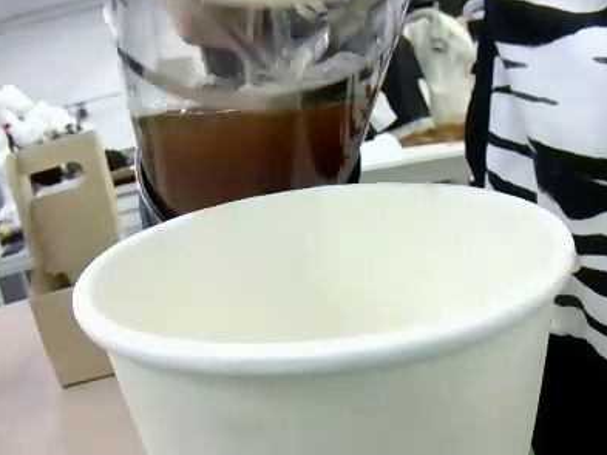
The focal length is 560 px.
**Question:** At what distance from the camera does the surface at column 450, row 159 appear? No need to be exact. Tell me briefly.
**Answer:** Maybe 1.6 metres.

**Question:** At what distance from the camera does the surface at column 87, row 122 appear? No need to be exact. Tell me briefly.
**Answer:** Maybe 5.9 metres.

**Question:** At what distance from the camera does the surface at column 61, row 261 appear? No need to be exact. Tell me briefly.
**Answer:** Maybe 0.6 metres.

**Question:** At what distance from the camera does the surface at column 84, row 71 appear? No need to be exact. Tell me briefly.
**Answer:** Maybe 5.9 metres.

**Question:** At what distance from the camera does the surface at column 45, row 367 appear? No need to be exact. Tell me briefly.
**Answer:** Maybe 0.5 metres.

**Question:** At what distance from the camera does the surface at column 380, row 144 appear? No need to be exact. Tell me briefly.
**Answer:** Maybe 1.8 metres.

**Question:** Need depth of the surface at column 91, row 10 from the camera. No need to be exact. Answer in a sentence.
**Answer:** The surface at column 91, row 10 sits about 5.8 metres away.

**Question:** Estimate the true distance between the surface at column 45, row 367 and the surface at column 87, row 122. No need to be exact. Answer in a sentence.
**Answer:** I'd say 5.9 metres.

